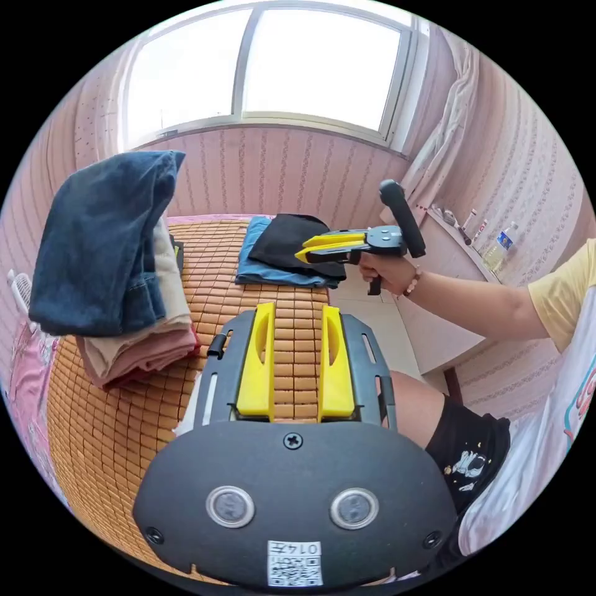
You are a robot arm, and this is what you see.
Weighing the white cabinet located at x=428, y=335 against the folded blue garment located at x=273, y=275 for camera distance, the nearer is the folded blue garment.
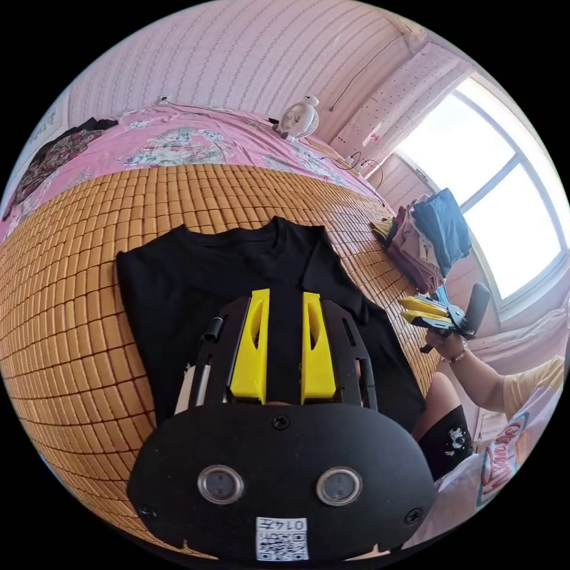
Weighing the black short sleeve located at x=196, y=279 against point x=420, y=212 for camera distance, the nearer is the black short sleeve located at x=196, y=279.
